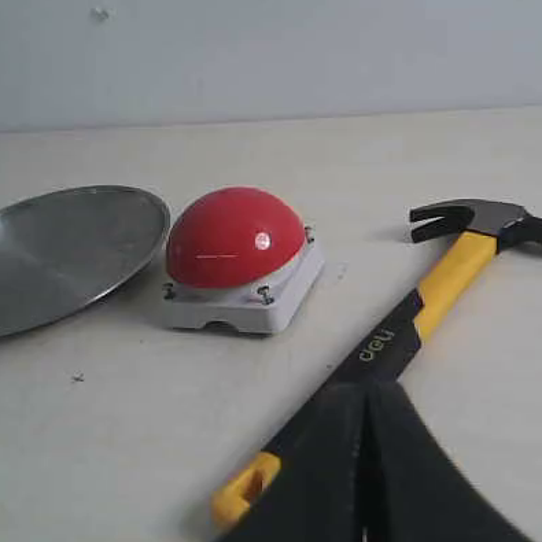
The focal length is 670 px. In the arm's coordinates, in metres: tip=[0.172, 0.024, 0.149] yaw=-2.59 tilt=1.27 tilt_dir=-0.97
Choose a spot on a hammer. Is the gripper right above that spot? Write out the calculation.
Hammer: pixel (448, 279)
Going straight down, the gripper lands: below the image
Error right in the image ≈ 0.034 m
Error up in the image ≈ 0.242 m
Image right, in the arm's axes = (cos(yaw), sin(yaw)) = (cos(-2.59), sin(-2.59)) = (-0.852, -0.524)
Image up, in the arm's axes = (-sin(yaw), cos(yaw)) = (0.524, -0.852)
Move = error right · image right + error up · image up = 0.034 · (-0.852, -0.524) + 0.242 · (0.524, -0.852) = (0.098, -0.224) m
Goal = tip + move = (0.172, 0.024) + (0.098, -0.224) = (0.270, -0.200) m
Length of the move = √(0.098² + (-0.224)²) = 0.244 m
Lined up (within 0.02 m)? 0.244 ≥ 0.02, so no
